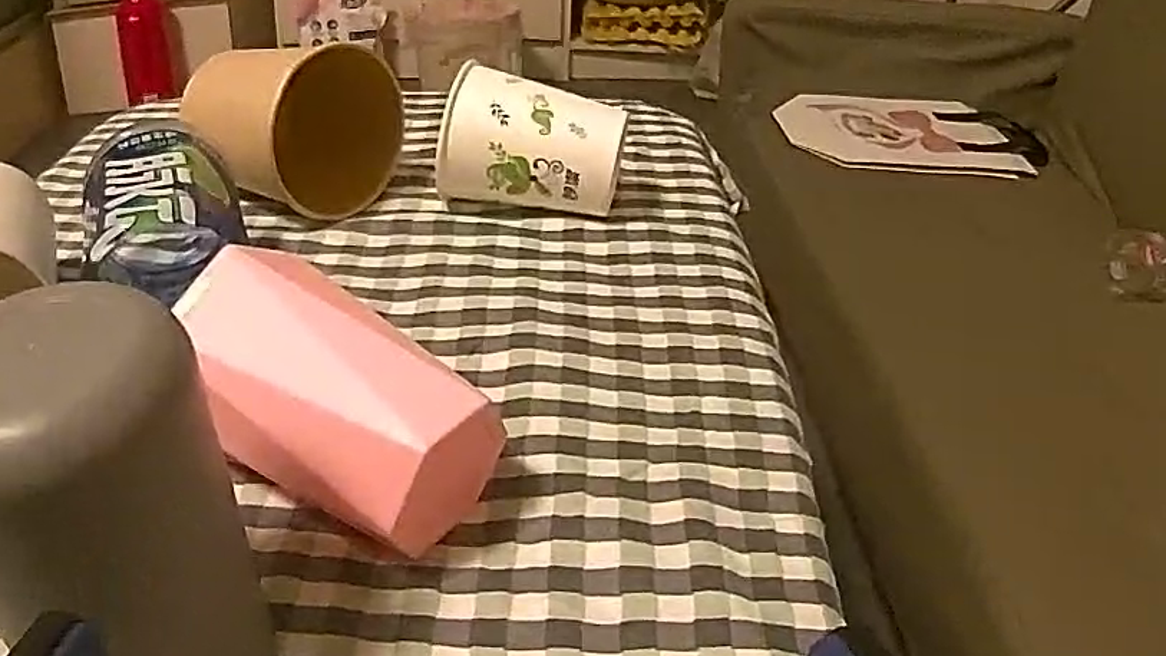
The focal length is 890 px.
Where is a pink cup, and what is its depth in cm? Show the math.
Pixel: (336, 395)
Endpoints: (269, 482), (387, 322)
Size in pixels = √((387 − 269)² + (482 − 322)²) = 199 px
Actual size ≈ 5.8 cm
Depth = focal length × actual size / size in pixels = 890 × 5.8 / 199 = 25.9 cm
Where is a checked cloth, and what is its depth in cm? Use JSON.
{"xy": [531, 632], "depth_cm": 23.3}
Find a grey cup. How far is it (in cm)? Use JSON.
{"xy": [92, 517], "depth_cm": 16.0}
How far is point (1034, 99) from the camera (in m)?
1.05
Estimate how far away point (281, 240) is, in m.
0.41
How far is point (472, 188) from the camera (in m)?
0.42
